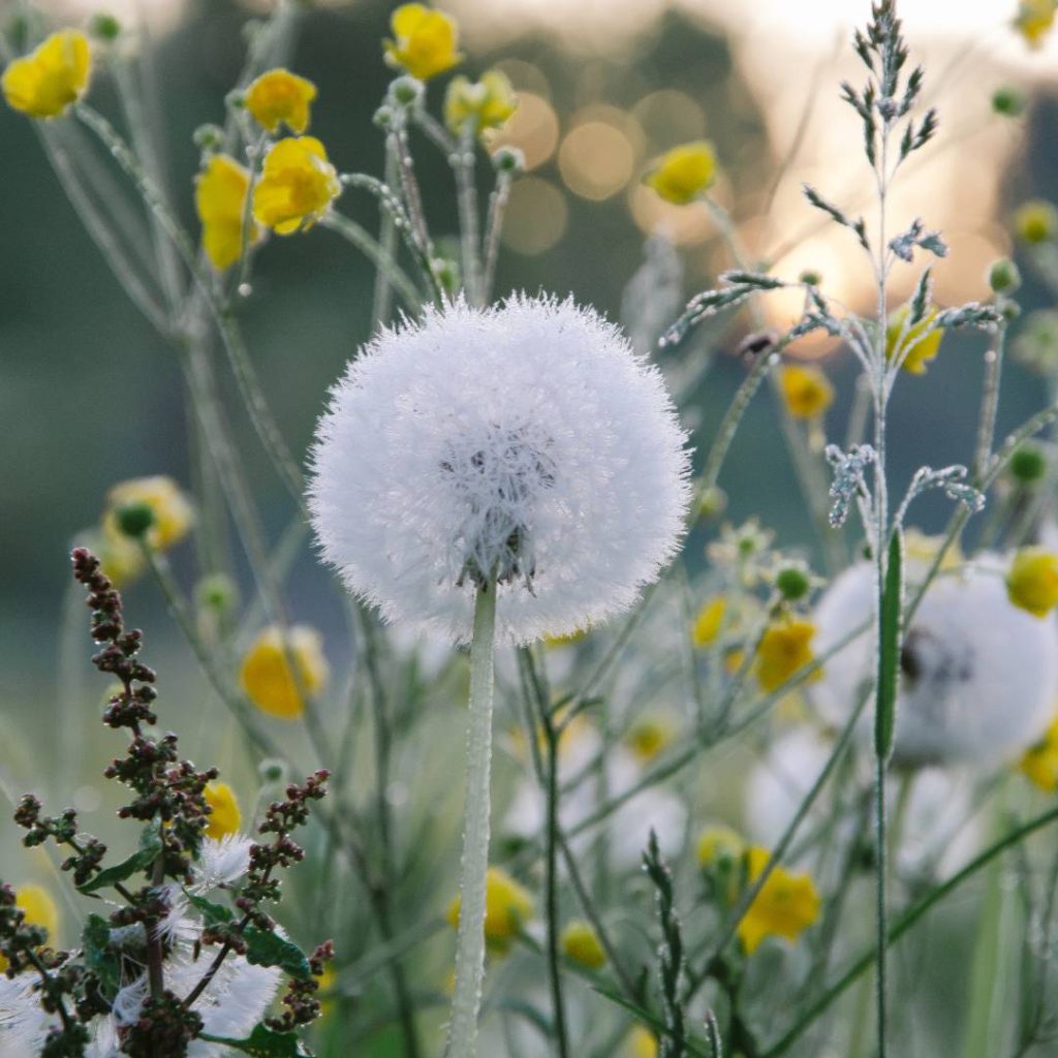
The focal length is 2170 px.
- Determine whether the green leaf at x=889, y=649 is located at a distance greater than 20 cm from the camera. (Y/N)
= Y
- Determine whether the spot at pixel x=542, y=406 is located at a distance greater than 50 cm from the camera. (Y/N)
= N
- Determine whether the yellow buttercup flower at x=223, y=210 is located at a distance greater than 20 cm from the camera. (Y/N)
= Y
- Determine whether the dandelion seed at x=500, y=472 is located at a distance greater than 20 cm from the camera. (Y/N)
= Y
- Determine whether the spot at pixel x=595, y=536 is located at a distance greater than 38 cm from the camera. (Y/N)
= N
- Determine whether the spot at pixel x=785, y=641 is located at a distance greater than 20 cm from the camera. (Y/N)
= Y
